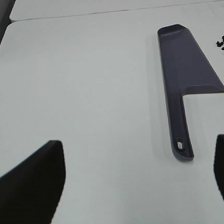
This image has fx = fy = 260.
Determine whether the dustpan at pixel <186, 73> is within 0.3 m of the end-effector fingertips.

no

